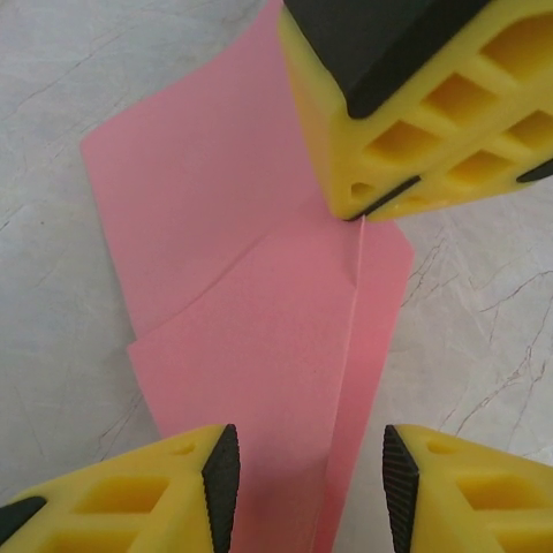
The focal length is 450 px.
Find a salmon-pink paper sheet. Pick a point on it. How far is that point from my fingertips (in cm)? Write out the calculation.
Where the fingertips would meet: pixel (310, 449), depth ≈ 9.3 cm
Salmon-pink paper sheet: pixel (233, 340), depth ≈ 13.8 cm
Forward = object depth - fingertip depth = 13.8 - 9.3 = 4.5 cm
Right of the fingertips ≈ -2.3 cm
Down from the fingertips ≈ -1.6 cm
Distance = sqrt(forward^2 + right^2 + down^2) = sqrt(4.5^2 + (-2.3)^2 + (-1.6)^2) = 5.3 cm
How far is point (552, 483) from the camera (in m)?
0.065
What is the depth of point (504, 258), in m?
0.158
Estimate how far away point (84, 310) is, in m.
0.146
